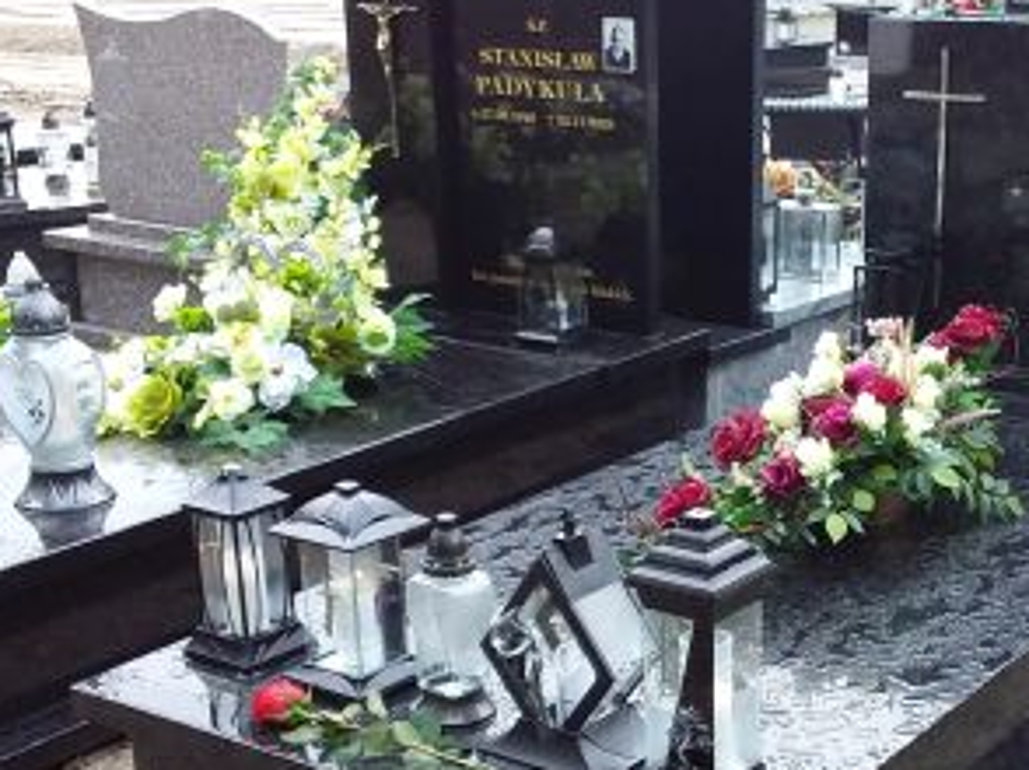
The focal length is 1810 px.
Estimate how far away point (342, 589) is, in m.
2.121
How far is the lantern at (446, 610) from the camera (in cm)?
207.4
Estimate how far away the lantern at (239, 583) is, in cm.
250.6
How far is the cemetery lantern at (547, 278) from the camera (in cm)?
395.7
